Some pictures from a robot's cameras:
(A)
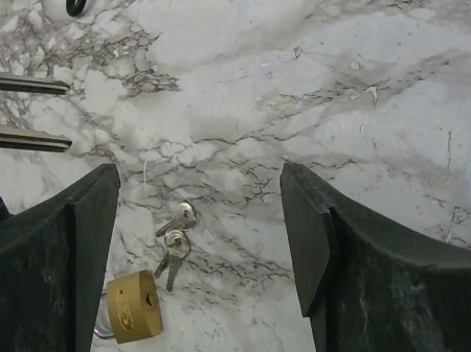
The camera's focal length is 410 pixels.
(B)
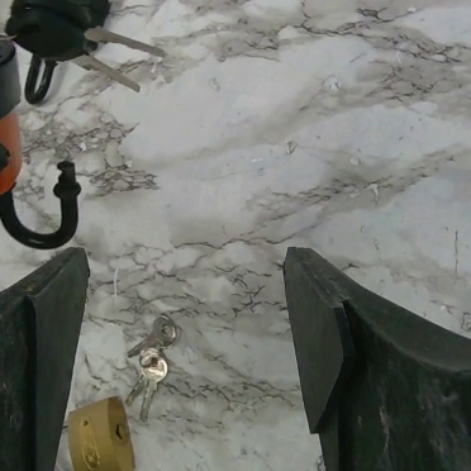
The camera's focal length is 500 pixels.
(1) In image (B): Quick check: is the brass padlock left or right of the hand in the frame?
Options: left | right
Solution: left
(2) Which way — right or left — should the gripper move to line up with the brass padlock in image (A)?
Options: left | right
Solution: left
